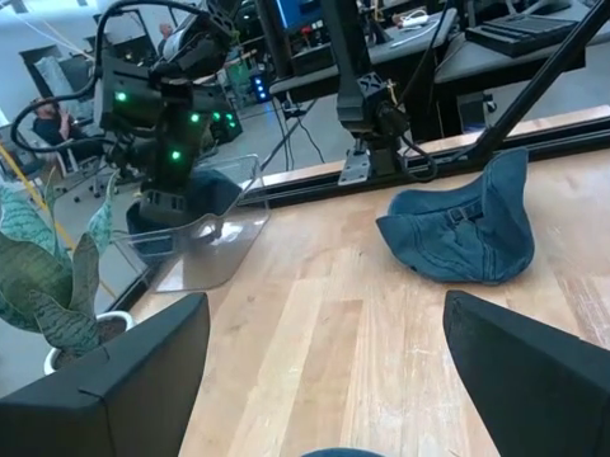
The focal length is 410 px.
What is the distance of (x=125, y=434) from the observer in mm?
62

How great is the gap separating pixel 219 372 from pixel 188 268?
0.180 meters

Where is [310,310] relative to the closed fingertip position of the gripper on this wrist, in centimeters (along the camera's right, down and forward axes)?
(0.2, 7.3, 35.9)

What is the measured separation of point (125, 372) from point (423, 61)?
1.022 m

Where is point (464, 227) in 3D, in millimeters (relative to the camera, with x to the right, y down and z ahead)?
(185, -1, 491)

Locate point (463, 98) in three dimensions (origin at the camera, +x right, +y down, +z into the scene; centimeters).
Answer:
(38.7, -32.1, 103.5)

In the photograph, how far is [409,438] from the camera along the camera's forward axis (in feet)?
0.994

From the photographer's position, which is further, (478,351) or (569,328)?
(569,328)

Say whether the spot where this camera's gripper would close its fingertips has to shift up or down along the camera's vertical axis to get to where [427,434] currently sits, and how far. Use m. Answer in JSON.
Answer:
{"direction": "down", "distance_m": 0.131}

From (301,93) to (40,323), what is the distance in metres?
0.961

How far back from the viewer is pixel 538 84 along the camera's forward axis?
1.911ft

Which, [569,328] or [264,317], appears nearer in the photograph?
[569,328]

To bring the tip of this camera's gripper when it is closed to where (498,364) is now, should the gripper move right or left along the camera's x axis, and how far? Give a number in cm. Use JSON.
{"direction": "right", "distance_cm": 3.4}

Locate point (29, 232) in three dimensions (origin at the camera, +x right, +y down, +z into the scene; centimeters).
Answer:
(-27.6, 0.4, 39.6)

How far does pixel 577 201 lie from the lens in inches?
19.87

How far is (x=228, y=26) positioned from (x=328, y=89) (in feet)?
2.266

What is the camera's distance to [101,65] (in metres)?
0.425

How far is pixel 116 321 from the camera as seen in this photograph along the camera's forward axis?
427mm

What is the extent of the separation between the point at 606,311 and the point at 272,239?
428 mm

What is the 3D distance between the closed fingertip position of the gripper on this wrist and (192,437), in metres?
0.315

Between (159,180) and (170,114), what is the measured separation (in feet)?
0.291

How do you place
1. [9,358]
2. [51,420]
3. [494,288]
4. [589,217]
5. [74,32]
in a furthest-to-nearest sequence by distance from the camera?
1. [74,32]
2. [9,358]
3. [589,217]
4. [494,288]
5. [51,420]

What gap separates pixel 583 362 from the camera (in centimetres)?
6.7

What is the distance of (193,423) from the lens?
37.1 centimetres

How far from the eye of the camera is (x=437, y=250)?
1.562 ft

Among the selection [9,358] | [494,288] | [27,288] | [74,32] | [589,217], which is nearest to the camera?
[27,288]

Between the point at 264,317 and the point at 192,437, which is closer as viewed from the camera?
the point at 192,437
